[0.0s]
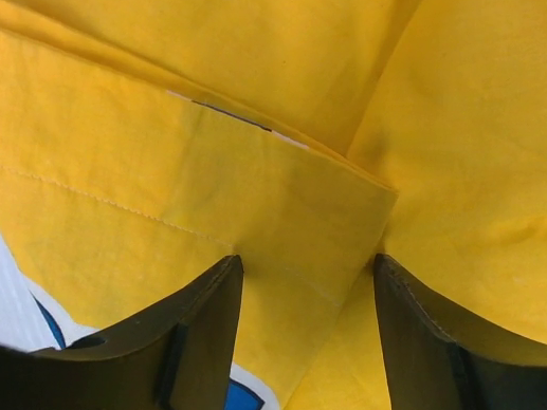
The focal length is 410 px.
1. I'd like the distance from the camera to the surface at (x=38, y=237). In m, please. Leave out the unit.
0.158
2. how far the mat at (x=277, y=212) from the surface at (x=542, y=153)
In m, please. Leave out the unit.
0.086
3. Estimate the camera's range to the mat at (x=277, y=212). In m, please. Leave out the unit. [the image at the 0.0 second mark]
0.139
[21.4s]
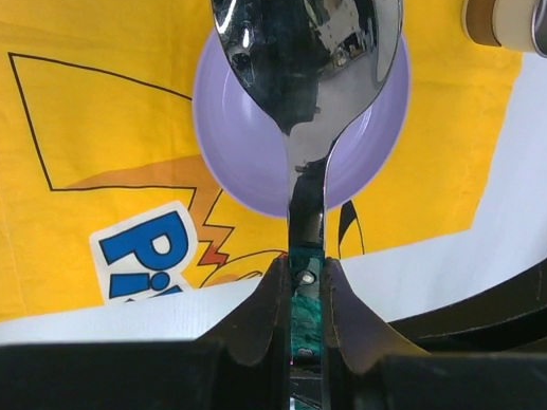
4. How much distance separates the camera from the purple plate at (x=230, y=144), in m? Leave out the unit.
0.335
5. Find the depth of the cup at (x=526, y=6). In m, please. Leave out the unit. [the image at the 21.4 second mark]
0.336
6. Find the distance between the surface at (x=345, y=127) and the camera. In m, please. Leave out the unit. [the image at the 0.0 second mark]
0.130
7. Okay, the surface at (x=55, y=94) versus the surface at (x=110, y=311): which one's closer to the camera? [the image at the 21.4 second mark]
surface at (x=55, y=94)
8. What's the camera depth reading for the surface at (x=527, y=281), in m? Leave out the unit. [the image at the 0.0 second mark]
0.133
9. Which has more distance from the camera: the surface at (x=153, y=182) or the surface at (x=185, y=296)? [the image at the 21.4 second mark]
surface at (x=185, y=296)
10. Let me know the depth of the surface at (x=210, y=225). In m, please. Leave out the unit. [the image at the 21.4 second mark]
0.365
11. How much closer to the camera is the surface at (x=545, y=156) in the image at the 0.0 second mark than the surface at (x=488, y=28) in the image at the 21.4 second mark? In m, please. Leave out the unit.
0.251
